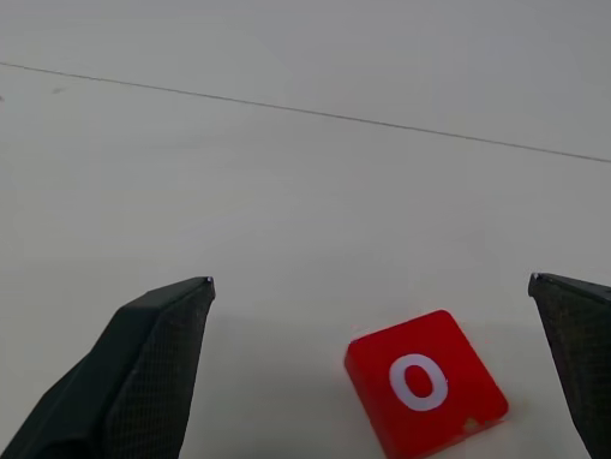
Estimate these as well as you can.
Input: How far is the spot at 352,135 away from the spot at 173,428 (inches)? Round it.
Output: ~6 inches
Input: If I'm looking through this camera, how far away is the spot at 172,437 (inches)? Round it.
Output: ~3 inches
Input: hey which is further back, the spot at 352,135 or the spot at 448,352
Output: the spot at 352,135
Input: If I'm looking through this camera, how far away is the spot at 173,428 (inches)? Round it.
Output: ~3 inches
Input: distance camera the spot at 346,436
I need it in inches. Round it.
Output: ~5 inches
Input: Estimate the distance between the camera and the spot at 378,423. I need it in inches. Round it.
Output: ~5 inches
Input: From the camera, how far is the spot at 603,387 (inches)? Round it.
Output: ~3 inches
